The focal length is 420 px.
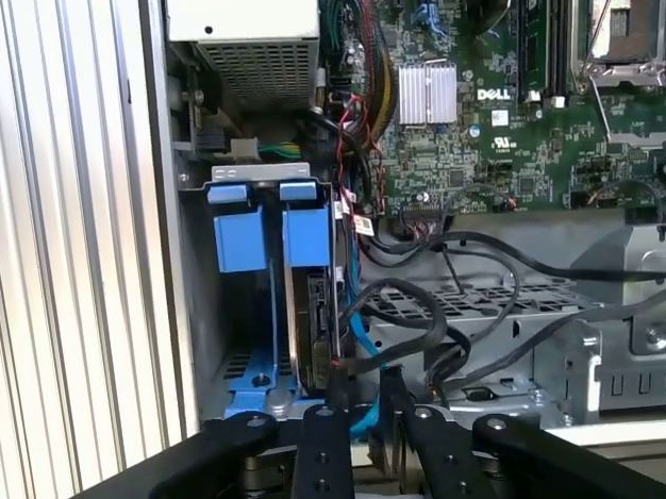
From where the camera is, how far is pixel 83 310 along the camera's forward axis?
0.332m

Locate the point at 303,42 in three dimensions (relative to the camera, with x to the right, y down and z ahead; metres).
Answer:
(-0.012, -0.088, 0.179)

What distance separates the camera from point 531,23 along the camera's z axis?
314mm

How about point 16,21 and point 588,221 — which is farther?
point 588,221

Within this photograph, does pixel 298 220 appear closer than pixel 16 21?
Yes

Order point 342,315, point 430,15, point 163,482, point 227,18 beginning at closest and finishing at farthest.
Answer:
point 163,482
point 227,18
point 342,315
point 430,15

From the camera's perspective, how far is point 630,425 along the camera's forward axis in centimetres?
20.5

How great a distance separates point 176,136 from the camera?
181 mm

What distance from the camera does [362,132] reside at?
268 mm

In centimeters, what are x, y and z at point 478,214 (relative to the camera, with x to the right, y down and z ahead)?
(12.1, -2.9, 35.1)

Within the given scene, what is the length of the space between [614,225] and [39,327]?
48.7 centimetres

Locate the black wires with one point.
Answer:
[410, 285]

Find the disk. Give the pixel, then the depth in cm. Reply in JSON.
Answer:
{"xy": [315, 316], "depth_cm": 20.5}

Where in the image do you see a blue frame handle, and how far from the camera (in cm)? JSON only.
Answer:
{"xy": [306, 234], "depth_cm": 19.4}

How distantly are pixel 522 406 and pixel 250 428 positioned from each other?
19.6 cm

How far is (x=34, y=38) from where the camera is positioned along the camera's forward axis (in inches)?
12.35

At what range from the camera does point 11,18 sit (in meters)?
0.311

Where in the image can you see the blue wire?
[362,332]

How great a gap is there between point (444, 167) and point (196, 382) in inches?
9.56

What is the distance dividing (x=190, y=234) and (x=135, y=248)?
0.165 metres

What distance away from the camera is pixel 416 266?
353 mm
